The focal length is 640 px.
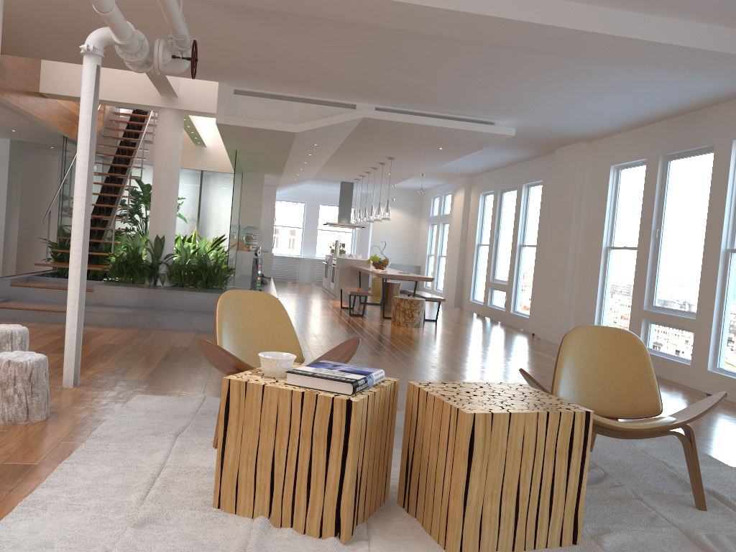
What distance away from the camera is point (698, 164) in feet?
20.9

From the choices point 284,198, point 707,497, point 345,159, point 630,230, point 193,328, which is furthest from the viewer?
point 284,198

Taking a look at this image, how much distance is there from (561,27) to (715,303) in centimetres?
317

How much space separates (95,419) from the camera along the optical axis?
3.46 metres

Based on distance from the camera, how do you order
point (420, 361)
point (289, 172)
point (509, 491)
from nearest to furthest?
point (509, 491)
point (420, 361)
point (289, 172)

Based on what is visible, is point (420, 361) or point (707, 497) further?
point (420, 361)

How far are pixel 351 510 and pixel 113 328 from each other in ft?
16.7

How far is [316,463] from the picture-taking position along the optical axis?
228 centimetres

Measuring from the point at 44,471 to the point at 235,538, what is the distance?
102 centimetres

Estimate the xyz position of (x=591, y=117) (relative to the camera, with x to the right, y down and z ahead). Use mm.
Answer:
(2461, -1742, 7008)

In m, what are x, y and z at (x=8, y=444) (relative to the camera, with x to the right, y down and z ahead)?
(-1.67, 0.78, 2.96)

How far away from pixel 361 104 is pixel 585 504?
5.46m

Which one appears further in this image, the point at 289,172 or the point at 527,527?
the point at 289,172

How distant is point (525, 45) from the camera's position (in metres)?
4.64

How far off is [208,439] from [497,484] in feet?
5.26

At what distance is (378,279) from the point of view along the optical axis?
1439 centimetres

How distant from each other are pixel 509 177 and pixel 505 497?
369 inches

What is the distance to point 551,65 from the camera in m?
5.31

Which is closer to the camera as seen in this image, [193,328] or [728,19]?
[728,19]

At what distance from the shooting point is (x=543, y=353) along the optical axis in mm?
7576

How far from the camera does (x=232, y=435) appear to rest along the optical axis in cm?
240

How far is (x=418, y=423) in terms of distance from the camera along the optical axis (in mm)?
2530

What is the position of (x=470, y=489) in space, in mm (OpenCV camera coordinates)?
(357, 745, 2220)
